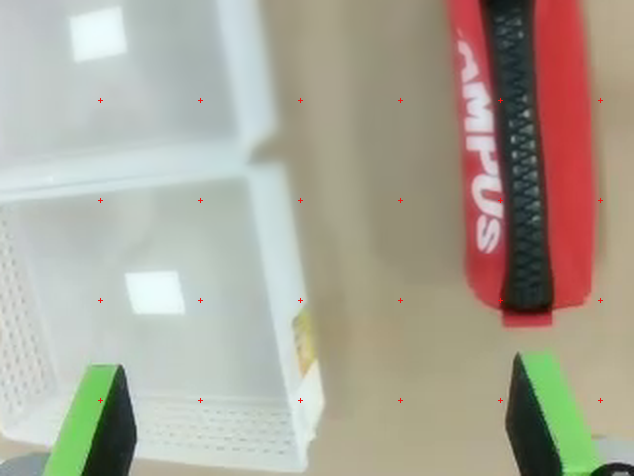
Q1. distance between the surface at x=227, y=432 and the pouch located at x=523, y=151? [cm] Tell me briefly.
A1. roughly 31.3 centimetres

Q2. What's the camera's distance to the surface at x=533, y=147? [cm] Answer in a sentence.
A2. The depth is 33.6 centimetres.

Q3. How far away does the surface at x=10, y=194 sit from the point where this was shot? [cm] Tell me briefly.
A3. Roughly 48.5 centimetres from the viewpoint.

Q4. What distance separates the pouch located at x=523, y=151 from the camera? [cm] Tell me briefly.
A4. Looks like 33.7 centimetres.

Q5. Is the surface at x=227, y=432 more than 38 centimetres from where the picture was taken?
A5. Yes

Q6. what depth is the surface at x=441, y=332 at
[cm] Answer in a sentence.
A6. The surface at x=441, y=332 sits about 48.7 centimetres away.

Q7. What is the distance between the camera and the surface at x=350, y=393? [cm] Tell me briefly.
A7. 52.4 centimetres.

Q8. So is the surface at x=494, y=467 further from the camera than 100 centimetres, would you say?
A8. No

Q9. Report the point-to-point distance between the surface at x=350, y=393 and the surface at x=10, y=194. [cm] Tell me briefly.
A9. Estimated: 29.1 centimetres.

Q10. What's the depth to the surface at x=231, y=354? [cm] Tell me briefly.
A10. About 54.8 centimetres.

